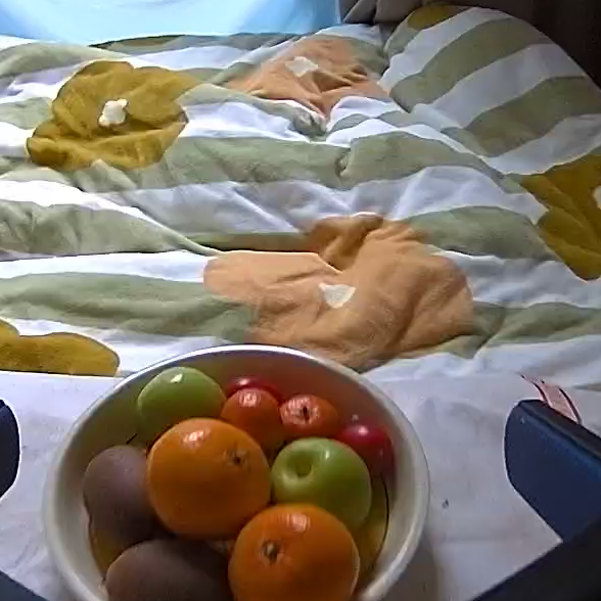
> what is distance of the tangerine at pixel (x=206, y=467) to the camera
0.342 metres.
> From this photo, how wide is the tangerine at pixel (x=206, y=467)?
0.059 metres.
